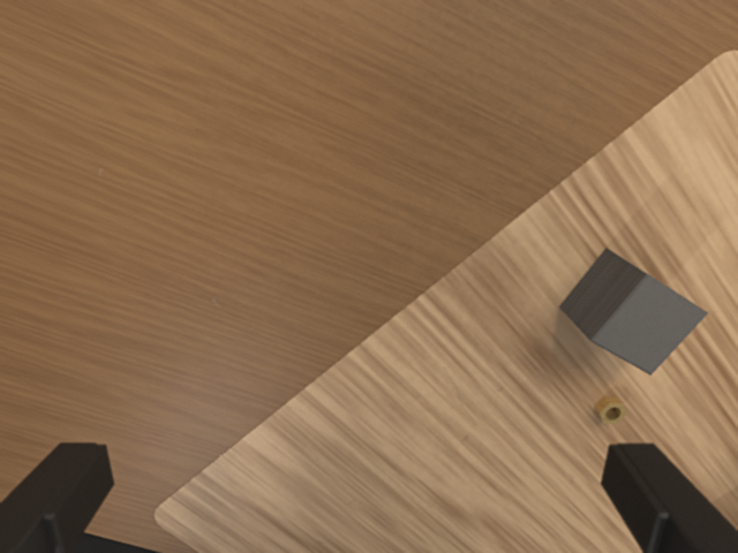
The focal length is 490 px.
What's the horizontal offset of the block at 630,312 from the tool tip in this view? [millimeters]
Right 113 mm.
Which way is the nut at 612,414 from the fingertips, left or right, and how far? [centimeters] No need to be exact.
Right 14 cm.
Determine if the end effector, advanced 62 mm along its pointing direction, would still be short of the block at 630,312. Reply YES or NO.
YES.
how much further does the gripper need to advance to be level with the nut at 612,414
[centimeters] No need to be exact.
14 cm.
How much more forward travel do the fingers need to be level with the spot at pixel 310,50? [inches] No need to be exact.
5 in.
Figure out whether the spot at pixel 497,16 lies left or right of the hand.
Right.
